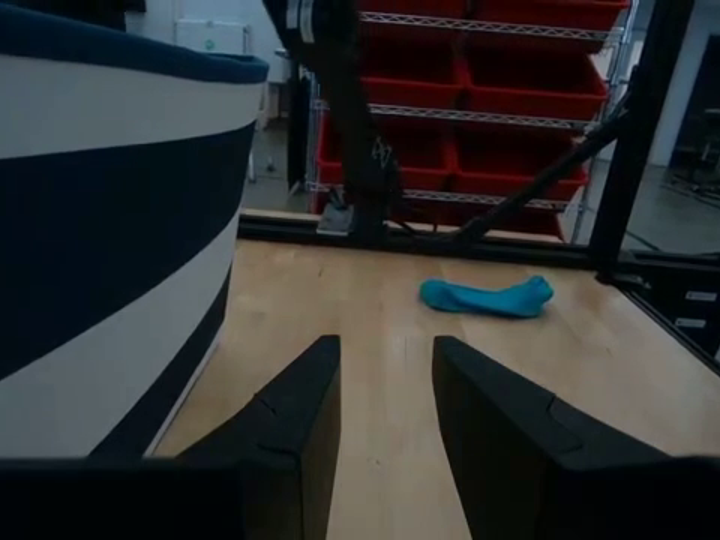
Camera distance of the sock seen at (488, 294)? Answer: 60.3 cm
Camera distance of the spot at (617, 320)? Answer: 59.5 cm
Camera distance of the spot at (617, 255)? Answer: 75.4 cm
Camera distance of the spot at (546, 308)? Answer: 61.0 cm
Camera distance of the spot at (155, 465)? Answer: 3.5 cm
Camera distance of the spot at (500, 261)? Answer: 76.1 cm
